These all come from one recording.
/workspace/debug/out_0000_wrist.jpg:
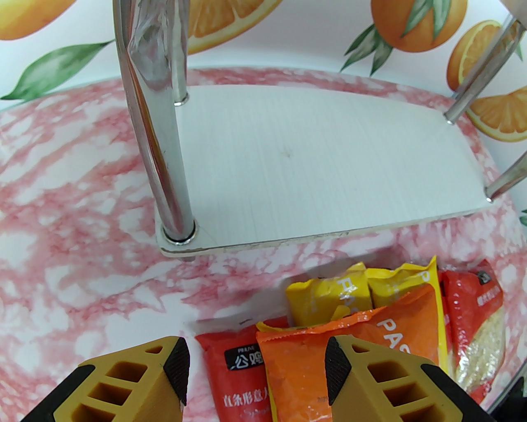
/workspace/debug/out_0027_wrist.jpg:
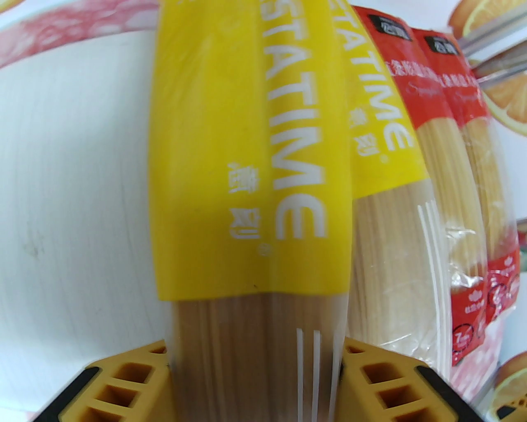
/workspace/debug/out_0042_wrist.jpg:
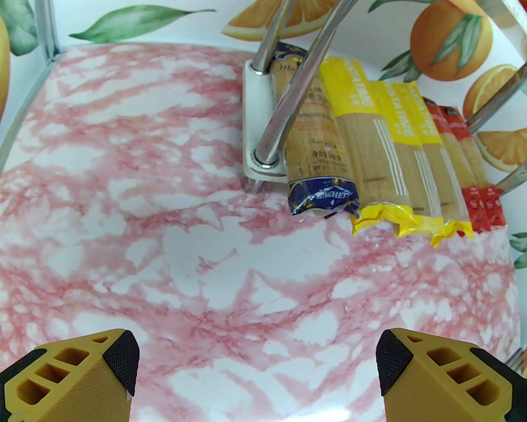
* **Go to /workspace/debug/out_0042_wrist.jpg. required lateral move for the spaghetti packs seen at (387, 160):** right
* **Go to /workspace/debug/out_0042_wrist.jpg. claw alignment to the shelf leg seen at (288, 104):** right by 3.8 centimeters / up by 6.5 centimeters
